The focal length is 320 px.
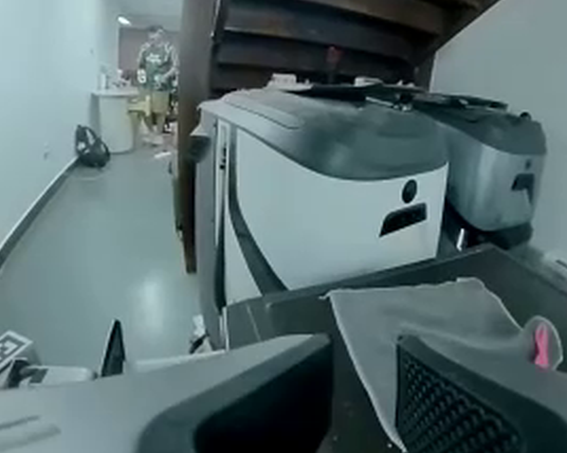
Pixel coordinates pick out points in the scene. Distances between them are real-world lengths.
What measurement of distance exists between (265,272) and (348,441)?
460mm

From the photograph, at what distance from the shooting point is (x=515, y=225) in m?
1.034

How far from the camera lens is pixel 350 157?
1.848 ft

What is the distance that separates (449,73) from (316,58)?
2.563 feet

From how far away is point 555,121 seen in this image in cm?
95.8

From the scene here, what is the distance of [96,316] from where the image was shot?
1.555m

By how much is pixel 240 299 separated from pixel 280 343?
0.734 m

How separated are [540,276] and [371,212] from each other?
34.5 centimetres

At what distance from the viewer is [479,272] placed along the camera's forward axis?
484 millimetres

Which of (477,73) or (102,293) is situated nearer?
(477,73)

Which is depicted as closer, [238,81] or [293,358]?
[293,358]

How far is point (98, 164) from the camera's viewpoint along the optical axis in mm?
3727

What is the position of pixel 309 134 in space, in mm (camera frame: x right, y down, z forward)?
(45, -168, 571)

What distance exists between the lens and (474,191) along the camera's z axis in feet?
3.143

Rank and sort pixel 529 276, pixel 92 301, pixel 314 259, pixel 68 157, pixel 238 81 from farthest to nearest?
pixel 68 157, pixel 238 81, pixel 92 301, pixel 314 259, pixel 529 276

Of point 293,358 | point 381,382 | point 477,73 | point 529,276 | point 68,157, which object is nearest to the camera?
point 293,358

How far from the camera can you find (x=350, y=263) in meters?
0.641

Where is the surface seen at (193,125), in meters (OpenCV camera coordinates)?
(-0.459, -0.486, 1.567)

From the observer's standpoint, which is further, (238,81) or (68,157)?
(68,157)

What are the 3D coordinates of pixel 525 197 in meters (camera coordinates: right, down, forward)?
(0.913, -0.091, 0.986)

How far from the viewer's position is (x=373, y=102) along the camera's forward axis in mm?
626

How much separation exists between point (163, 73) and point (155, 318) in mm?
3539

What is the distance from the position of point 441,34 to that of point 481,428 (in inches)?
75.29
